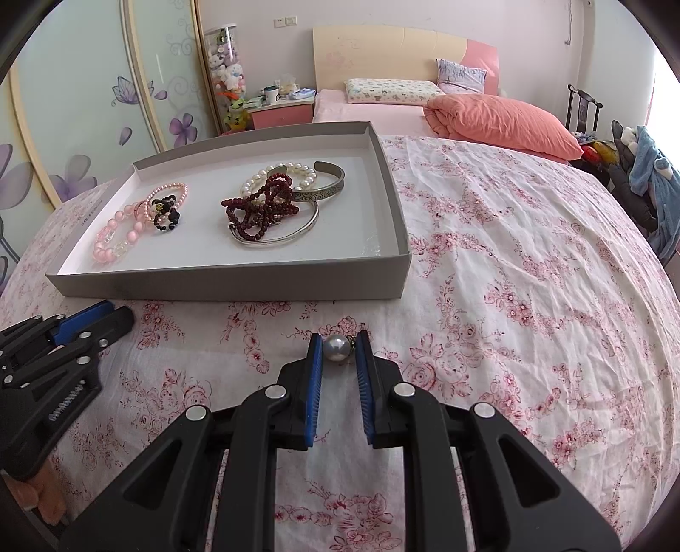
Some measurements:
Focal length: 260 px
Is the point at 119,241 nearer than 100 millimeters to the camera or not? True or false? false
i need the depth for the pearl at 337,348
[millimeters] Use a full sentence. By my estimate, the pearl at 337,348 is 119 millimeters from the camera.
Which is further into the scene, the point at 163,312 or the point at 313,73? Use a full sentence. Of the two, the point at 163,312 and the point at 313,73, the farther is the point at 313,73.
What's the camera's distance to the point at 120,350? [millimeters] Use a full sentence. Relative to the camera, the point at 120,350 sits at a depth of 124 millimeters.
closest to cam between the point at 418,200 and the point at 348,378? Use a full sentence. The point at 418,200 and the point at 348,378 differ in depth, and the closer of them is the point at 348,378.
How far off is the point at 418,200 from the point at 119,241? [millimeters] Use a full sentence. The point at 119,241 and the point at 418,200 are 287 millimeters apart.
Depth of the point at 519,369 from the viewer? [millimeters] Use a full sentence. The camera is separated from the point at 519,369 by 109 millimeters.
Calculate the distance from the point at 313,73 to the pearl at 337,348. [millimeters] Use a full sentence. From the point at 313,73 to the pearl at 337,348 it is 2128 millimeters.
